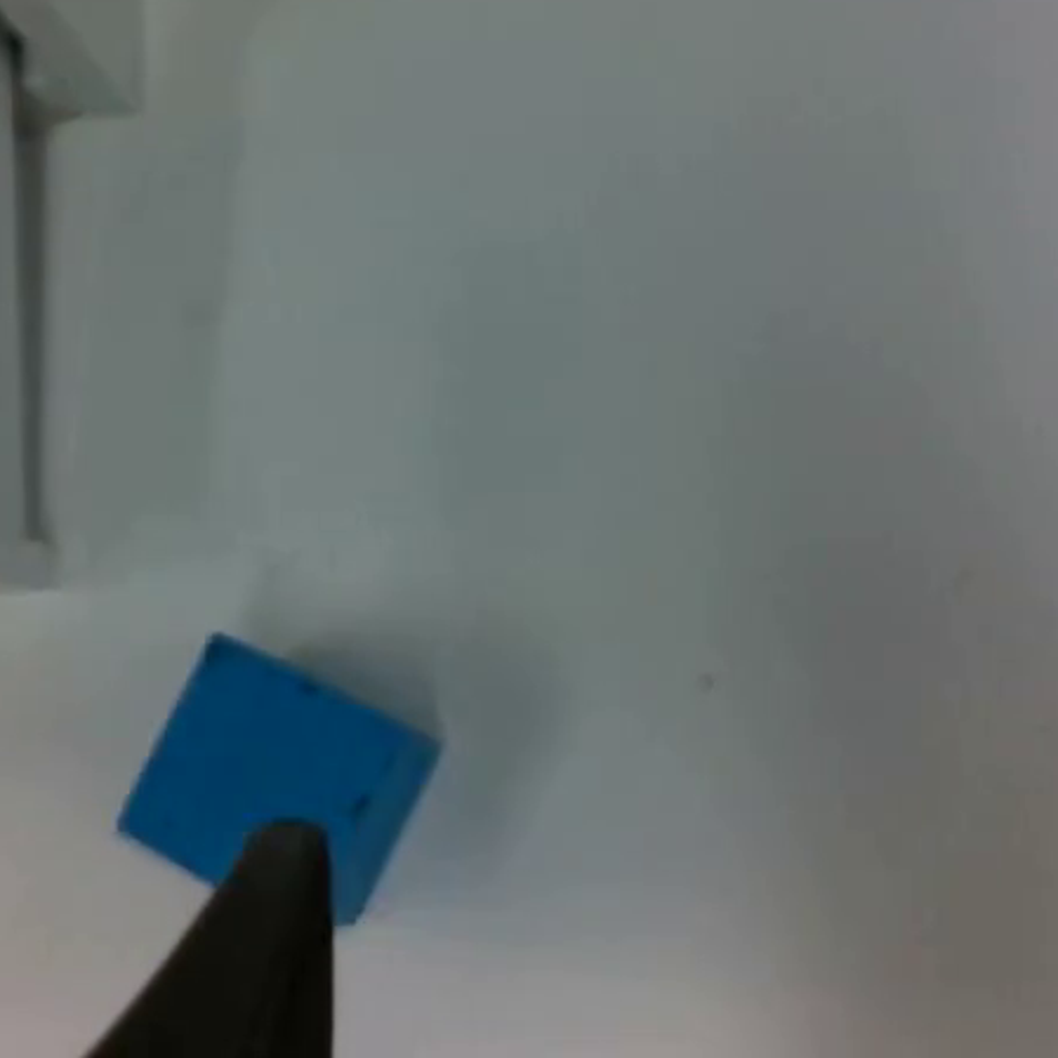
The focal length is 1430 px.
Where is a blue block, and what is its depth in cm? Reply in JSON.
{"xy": [265, 745], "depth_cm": 31.0}
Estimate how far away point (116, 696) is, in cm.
37.5
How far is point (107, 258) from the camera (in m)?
0.406
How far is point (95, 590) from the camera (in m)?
0.383
